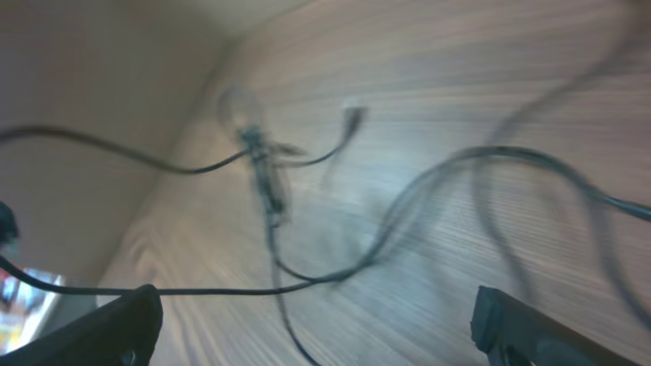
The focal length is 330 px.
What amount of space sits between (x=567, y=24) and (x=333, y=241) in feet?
0.928

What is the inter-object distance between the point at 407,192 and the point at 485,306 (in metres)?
0.224

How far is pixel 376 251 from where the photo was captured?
1.005 feet

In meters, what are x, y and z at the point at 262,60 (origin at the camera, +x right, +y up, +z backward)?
(-0.127, 0.262, -0.708)

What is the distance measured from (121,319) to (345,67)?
45.2 centimetres

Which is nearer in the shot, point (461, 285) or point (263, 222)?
point (461, 285)

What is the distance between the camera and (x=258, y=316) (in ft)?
1.242

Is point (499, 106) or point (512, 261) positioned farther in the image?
point (499, 106)

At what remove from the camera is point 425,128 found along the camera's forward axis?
0.327m

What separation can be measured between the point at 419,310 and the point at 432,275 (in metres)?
0.029

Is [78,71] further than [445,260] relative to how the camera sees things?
Yes

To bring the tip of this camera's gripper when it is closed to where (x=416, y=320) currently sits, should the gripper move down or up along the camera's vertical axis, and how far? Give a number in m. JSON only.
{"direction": "down", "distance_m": 0.073}

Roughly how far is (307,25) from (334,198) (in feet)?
1.325

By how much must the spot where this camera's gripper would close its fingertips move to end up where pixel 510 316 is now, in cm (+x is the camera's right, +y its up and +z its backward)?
(4.5, 0.2, 1.6)

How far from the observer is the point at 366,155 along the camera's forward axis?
0.368 metres

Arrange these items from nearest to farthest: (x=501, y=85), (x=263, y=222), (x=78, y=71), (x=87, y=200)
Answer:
1. (x=501, y=85)
2. (x=263, y=222)
3. (x=78, y=71)
4. (x=87, y=200)

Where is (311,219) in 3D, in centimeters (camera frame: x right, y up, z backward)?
(-1.2, -4.3, -38.6)

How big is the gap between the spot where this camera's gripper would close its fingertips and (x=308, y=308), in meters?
0.257

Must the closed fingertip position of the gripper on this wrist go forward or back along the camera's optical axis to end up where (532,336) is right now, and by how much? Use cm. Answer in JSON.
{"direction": "back", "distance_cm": 2.4}

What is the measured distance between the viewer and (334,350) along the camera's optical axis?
293 mm

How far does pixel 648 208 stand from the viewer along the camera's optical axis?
7.50 inches

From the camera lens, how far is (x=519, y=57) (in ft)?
0.946

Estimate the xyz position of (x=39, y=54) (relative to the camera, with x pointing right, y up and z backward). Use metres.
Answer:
(-0.620, 0.280, -0.716)

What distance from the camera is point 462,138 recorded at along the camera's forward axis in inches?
11.55

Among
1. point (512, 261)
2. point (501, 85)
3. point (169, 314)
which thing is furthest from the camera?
point (169, 314)

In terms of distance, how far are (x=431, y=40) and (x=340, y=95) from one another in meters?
0.134

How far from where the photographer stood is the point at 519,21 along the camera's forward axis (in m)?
0.304
